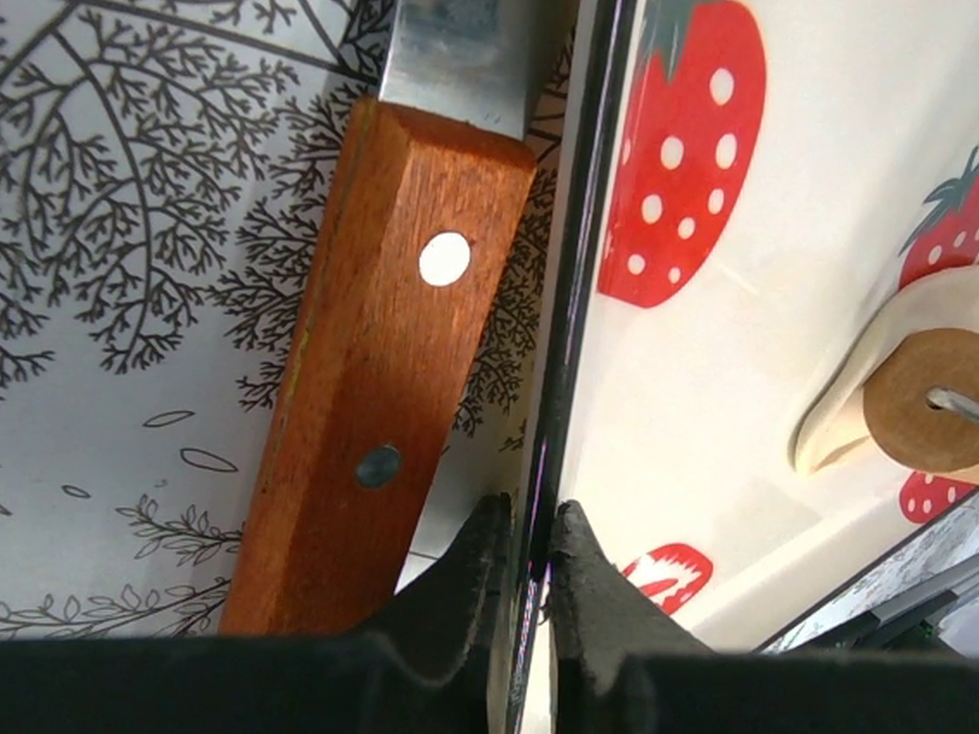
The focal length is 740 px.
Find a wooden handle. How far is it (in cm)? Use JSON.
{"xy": [434, 177], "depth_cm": 8.3}
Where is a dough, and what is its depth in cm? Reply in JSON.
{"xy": [978, 297], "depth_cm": 24.4}
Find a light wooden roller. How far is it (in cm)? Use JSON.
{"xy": [962, 418], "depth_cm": 20.5}
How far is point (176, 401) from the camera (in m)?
0.095
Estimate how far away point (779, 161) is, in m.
0.138
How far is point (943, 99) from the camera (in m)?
0.161
